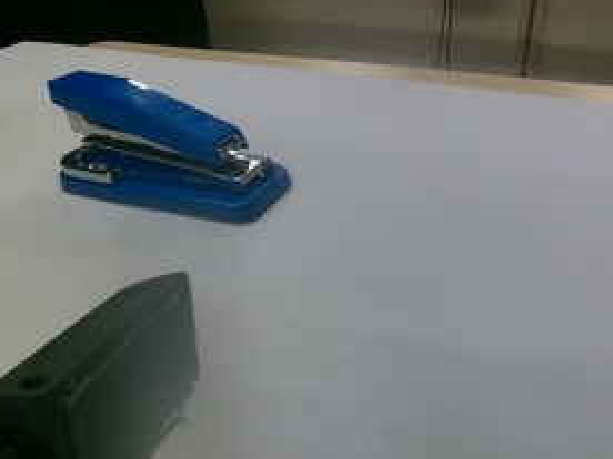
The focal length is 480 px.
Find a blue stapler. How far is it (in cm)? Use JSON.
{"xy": [161, 160], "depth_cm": 25.7}
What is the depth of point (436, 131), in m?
0.32
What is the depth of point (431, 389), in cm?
16.3
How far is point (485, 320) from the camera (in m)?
0.19
